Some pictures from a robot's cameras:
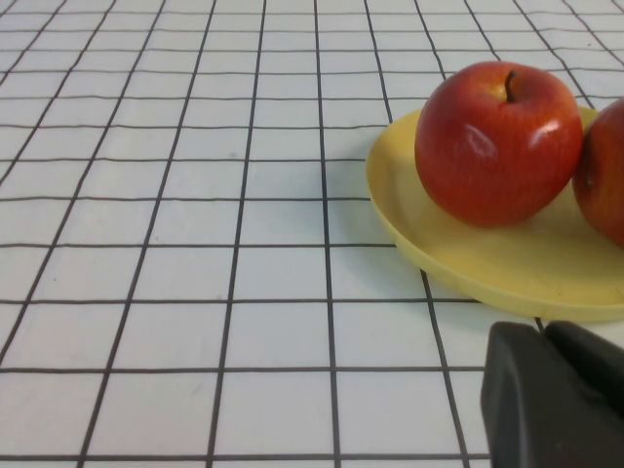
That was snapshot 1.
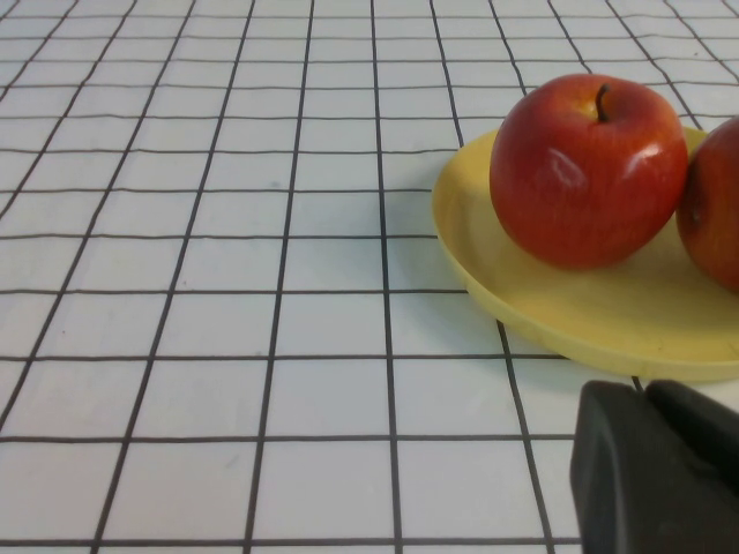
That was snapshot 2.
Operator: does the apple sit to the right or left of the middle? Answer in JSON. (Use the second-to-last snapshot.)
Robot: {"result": "right"}
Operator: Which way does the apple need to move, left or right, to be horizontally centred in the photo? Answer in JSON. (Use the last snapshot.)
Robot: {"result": "left"}
